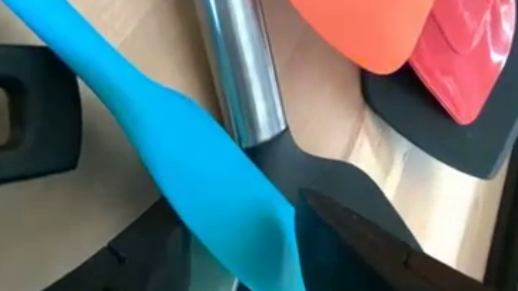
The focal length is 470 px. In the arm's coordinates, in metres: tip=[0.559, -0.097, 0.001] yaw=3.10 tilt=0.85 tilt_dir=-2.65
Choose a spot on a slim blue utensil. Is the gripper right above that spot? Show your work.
Slim blue utensil: pixel (233, 211)
Where the gripper would land: (200, 202)
Offset right in the image: about -0.015 m, after correcting for the viewing angle (in raw pixels, the point is right of the landing spot)
Offset up in the image: about 0.001 m
Image right, in the arm's axes = (cos(yaw), sin(yaw)) = (cos(3.10), sin(3.10)) = (-0.999, 0.042)
Image up, in the arm's axes = (-sin(yaw), cos(yaw)) = (-0.042, -0.999)
Move = offset right * image right + offset up * image up = -0.015 * (-0.999, 0.042) + 0.001 * (-0.042, -0.999) = (0.015, -0.002) m
Goal = tip + move = (0.559, -0.097) + (0.015, -0.002) = (0.574, -0.099) m
Length of the move = sqrt(0.015^2 + (-0.002)^2) = 0.015 m
Lined up (within 0.02 m)? 0.015 < 0.02, so yes
